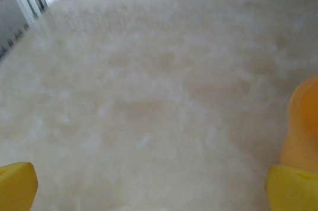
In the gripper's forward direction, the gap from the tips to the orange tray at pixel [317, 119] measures 9.4 cm.
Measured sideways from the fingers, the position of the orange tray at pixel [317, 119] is 14.0 cm right.
